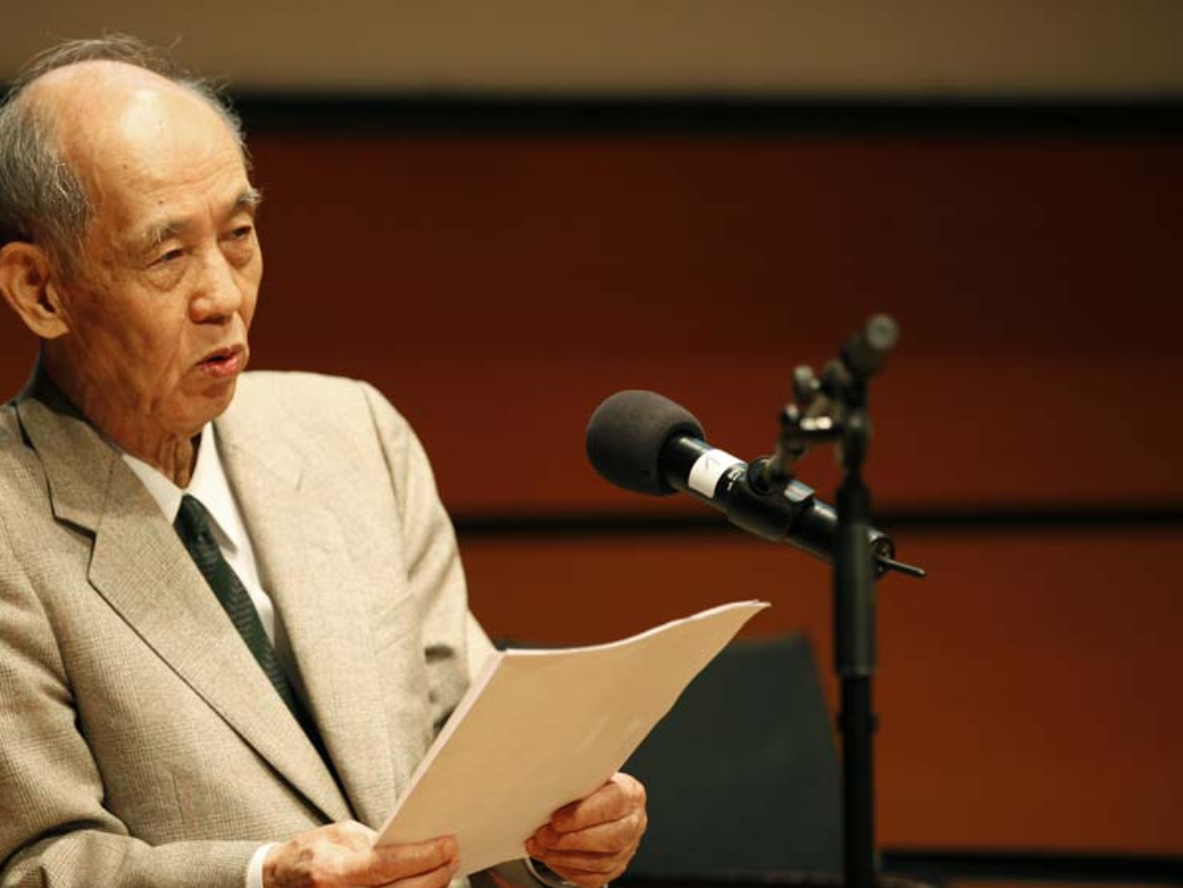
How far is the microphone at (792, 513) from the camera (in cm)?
645.0
